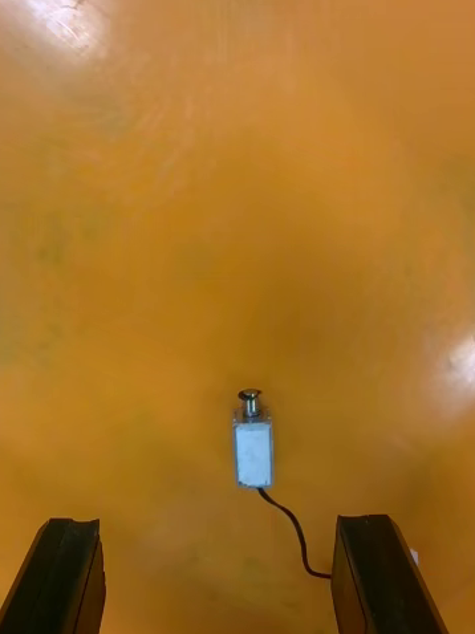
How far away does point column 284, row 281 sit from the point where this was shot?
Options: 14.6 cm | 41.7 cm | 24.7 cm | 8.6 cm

14.6 cm

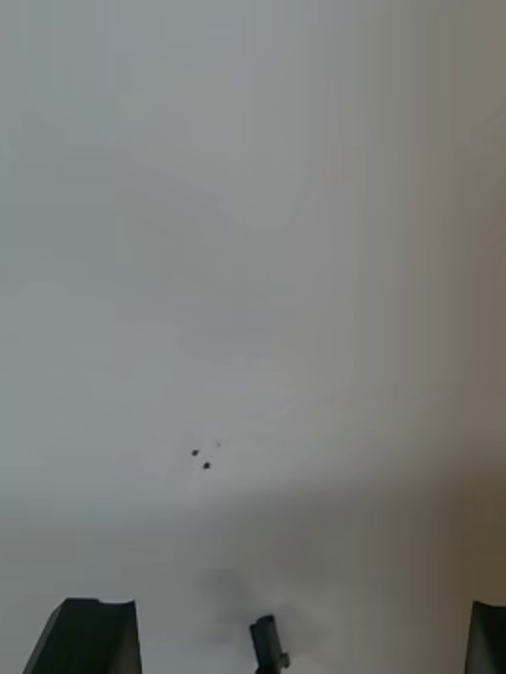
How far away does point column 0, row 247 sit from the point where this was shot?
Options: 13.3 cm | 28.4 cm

13.3 cm

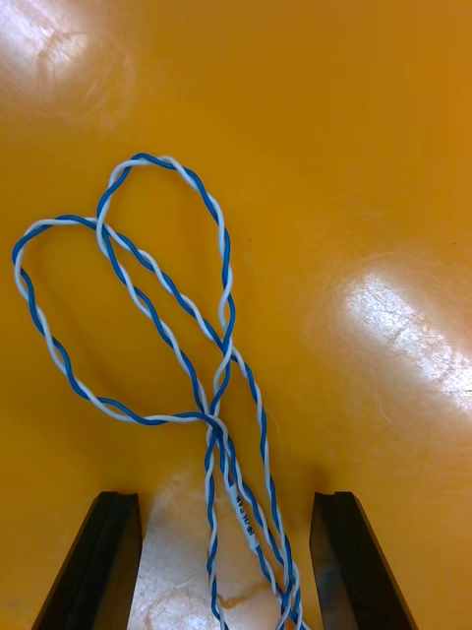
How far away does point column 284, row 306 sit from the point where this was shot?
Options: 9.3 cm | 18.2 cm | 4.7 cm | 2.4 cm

9.3 cm

